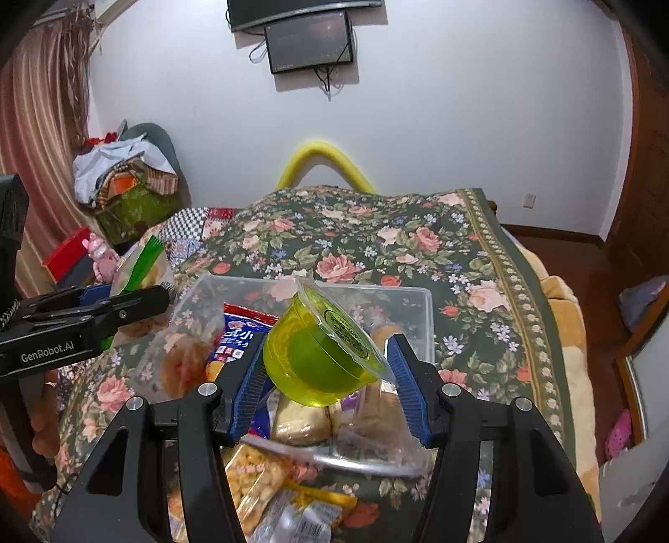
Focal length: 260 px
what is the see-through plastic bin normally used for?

storing and carrying small items

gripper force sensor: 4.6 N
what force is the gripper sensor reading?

the gripper force sensor reads 4.6 N.

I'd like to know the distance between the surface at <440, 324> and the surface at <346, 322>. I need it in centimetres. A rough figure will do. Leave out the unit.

21

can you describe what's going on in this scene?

a gripper is holding a small green cup with a clear lid above a clear plastic bin of packaged snacks. the bin sits on a bed with a dark green floral cover, with more packets beside it. behind it are a white wall, a pile of clothes, a curtain and a wooden door.

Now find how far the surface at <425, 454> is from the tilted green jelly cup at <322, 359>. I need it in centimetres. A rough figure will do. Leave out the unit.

10

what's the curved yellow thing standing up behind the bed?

looks like a padded yellow hoop

